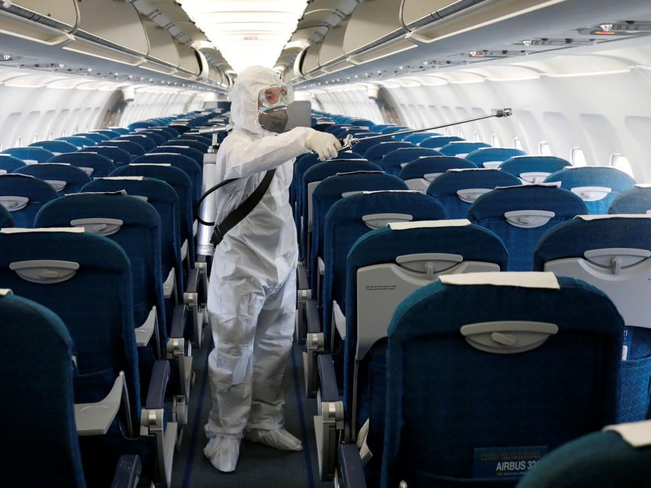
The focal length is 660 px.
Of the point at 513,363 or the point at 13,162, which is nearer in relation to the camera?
the point at 513,363

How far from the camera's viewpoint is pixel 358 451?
2471 mm

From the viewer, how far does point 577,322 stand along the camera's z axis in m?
1.77

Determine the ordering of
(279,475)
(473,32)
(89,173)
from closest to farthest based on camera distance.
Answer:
(279,475) → (473,32) → (89,173)

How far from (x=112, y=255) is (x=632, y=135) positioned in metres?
8.64

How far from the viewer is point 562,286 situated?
5.73 ft

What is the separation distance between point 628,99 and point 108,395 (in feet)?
28.2

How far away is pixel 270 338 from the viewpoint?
4050 millimetres

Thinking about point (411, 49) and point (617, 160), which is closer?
point (411, 49)

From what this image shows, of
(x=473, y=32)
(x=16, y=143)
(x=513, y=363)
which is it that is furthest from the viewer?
(x=16, y=143)

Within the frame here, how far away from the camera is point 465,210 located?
18.2 ft

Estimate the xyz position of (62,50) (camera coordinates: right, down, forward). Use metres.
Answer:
(-3.03, -2.23, 7.43)

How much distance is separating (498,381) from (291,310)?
2328mm

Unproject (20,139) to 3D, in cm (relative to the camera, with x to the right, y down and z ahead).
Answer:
(-801, -274, 1690)

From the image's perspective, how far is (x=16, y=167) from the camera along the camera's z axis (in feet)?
26.8

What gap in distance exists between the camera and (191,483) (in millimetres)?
3726

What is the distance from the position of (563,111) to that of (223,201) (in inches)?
363

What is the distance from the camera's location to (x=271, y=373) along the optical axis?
13.2 feet

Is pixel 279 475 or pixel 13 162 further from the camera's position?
pixel 13 162

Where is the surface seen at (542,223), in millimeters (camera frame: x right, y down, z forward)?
(1379, -129, 4263)

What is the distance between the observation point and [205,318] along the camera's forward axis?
648 cm

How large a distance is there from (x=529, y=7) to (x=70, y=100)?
19280mm

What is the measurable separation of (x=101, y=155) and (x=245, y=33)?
710 cm
